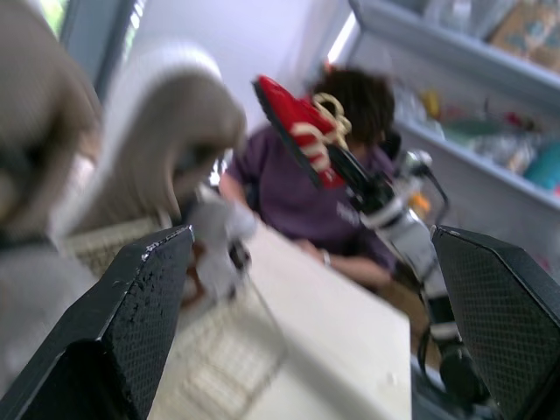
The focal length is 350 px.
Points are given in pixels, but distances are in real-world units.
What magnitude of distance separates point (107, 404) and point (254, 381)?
1.191 ft

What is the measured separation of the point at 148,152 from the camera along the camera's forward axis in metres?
0.22

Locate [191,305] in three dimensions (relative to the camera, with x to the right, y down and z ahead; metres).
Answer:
(-0.067, 0.069, 0.252)

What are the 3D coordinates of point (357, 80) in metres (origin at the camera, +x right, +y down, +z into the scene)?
(0.189, -0.337, 0.892)

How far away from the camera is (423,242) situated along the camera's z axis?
40.4 cm

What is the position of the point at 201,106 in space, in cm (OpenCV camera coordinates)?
(-5.4, -6.8, 22.6)

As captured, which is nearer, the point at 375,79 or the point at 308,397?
the point at 308,397

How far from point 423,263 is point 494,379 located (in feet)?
1.16

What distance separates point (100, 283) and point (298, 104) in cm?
33.3

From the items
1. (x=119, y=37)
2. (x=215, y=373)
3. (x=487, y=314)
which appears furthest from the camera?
(x=119, y=37)

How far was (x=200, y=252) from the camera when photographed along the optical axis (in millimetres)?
249

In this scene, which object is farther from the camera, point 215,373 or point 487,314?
point 215,373

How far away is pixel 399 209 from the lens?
405mm

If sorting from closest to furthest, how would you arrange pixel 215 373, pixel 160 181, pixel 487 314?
pixel 487 314 < pixel 160 181 < pixel 215 373

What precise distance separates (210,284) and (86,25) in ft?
2.73

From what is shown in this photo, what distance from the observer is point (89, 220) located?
22.8 centimetres

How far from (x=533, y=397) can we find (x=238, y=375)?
36.6 cm

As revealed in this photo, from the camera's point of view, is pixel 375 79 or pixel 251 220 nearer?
pixel 251 220

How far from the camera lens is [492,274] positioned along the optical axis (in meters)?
0.07

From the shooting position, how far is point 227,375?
0.38m

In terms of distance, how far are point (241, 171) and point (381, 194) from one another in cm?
71.9

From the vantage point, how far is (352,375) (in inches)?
19.24

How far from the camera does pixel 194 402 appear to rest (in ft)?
1.06
